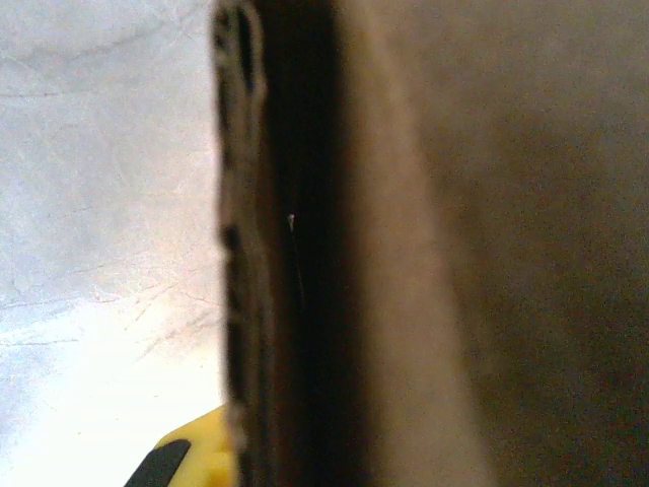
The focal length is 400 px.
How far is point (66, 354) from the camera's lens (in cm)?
22.2

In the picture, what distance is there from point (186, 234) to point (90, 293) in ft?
0.211

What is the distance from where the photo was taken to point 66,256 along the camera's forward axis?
20.4 cm

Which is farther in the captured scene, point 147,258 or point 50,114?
point 147,258

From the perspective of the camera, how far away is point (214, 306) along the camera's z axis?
0.297m

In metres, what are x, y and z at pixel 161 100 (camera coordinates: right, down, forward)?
(-0.085, -0.078, 0.215)

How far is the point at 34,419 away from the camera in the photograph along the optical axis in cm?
22.1

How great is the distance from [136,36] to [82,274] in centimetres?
12.6

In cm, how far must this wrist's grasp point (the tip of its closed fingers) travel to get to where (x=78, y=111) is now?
17.8

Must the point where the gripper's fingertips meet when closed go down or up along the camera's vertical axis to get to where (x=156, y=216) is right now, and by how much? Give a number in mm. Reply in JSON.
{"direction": "up", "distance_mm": 52}

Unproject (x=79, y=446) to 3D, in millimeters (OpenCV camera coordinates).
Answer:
(-151, 128, 249)

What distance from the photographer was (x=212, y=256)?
0.279 metres

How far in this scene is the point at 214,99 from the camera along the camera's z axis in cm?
23.9

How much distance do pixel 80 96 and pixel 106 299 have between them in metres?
0.111

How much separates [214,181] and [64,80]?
99 mm

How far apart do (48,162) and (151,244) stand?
2.83 inches

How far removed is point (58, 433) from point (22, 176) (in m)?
0.155

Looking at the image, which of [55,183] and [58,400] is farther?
[58,400]

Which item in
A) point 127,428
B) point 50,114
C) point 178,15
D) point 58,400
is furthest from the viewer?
point 127,428

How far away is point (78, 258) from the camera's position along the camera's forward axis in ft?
0.687

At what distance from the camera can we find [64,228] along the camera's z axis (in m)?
0.199

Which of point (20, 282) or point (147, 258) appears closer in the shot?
point (20, 282)

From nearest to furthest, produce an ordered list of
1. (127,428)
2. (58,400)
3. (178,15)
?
(178,15), (58,400), (127,428)

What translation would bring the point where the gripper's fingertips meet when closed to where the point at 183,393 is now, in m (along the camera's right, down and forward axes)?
(-0.104, 0.078, 0.209)

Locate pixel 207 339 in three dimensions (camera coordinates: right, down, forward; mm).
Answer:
(-85, 72, 302)

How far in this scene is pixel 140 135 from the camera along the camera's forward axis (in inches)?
8.37

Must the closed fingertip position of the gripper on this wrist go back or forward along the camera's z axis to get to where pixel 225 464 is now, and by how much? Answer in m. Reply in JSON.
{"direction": "back", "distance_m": 0.033}
